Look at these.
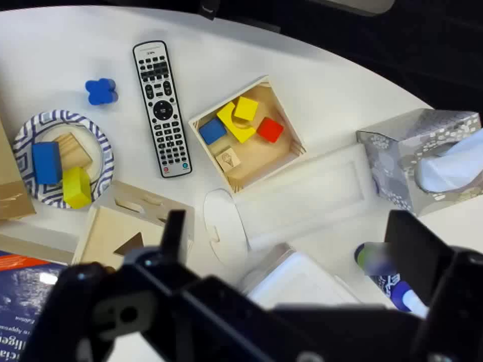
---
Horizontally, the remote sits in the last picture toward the left.
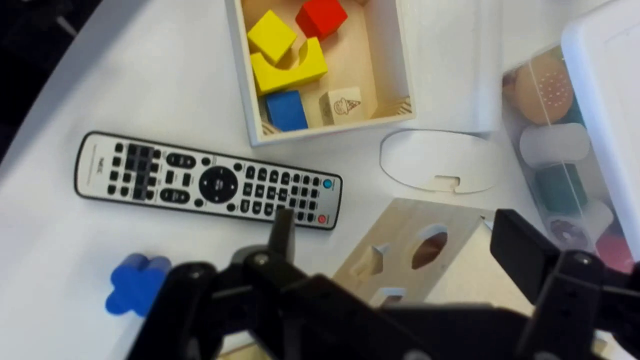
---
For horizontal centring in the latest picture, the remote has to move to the right.
